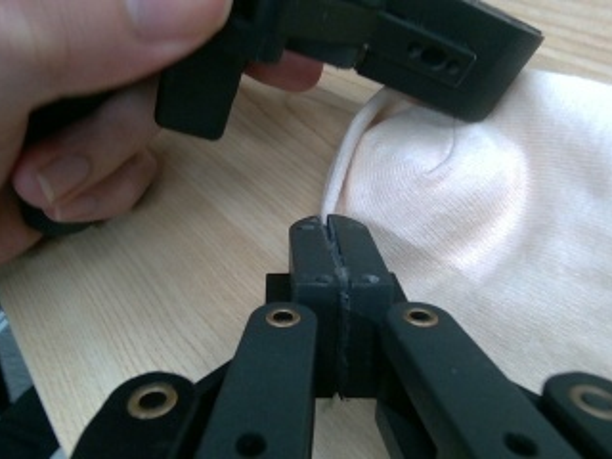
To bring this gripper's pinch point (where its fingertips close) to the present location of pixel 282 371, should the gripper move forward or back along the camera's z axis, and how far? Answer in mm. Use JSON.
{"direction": "back", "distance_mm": 57}

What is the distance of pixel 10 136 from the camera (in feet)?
0.287

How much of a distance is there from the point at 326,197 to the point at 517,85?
0.192 feet

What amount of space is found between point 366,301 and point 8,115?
77 mm

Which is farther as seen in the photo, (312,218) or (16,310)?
(16,310)

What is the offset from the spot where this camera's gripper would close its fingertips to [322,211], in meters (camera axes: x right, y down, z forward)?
(0.000, -0.011, 0.004)

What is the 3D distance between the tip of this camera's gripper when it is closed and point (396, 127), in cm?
4.2

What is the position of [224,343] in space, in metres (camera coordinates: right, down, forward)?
(-0.022, 0.031, 0.113)

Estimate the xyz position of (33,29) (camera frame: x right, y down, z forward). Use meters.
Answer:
(-0.042, -0.031, 0.062)

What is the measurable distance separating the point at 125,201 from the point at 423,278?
0.094 m

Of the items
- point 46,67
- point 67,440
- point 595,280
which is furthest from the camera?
point 67,440

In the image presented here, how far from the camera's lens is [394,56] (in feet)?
0.320

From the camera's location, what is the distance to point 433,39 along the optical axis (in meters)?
0.094

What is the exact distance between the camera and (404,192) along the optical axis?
0.358 feet

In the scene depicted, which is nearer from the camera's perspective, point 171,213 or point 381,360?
point 381,360

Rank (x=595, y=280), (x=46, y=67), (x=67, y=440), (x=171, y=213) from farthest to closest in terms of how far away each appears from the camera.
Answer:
(x=171, y=213), (x=67, y=440), (x=595, y=280), (x=46, y=67)

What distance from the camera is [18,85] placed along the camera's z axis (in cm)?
7.0

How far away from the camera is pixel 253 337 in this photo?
63 millimetres

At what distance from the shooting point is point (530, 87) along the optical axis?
10.9 cm

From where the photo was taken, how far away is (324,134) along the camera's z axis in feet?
0.443

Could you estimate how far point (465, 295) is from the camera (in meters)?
0.100

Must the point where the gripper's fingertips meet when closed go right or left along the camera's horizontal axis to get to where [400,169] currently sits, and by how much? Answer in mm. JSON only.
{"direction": "right", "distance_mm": 20}

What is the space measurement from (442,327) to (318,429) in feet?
0.157

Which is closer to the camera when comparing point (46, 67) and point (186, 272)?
point (46, 67)

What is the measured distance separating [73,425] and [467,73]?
0.465 feet

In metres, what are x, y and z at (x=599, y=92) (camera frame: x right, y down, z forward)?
(0.072, -0.034, 0.104)

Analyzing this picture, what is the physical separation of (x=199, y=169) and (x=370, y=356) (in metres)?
0.097
